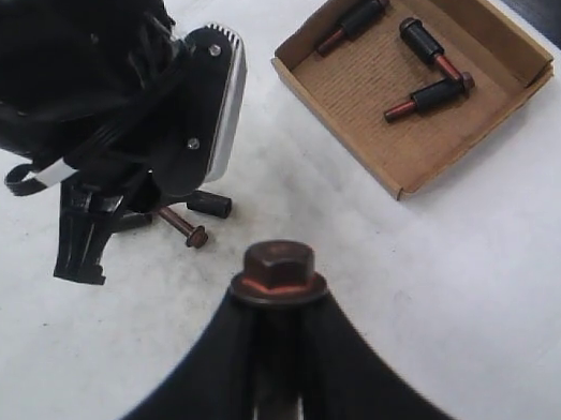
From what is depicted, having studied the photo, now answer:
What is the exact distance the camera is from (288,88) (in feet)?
1.49

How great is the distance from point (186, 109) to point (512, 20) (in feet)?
1.10

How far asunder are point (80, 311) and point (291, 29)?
0.997ft

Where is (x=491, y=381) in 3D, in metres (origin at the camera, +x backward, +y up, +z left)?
(-0.392, -0.124, -0.153)

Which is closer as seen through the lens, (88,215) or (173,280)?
(88,215)

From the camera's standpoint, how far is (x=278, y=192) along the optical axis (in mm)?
440

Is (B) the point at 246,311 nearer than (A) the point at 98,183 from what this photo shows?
Yes

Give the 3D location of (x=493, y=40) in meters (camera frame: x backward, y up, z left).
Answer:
(-0.421, 0.138, -0.173)

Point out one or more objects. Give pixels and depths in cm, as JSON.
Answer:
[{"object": "cardboard box", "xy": [493, 81], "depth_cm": 43.0}]

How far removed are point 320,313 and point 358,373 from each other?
20 mm

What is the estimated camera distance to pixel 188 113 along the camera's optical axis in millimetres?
231

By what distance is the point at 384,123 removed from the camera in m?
0.44

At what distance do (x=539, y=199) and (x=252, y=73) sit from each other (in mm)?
258

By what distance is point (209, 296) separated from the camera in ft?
1.42

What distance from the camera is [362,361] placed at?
8.5 centimetres

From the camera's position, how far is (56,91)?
0.19m

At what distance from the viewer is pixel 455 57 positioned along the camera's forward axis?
438mm

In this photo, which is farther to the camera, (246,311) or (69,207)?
(69,207)
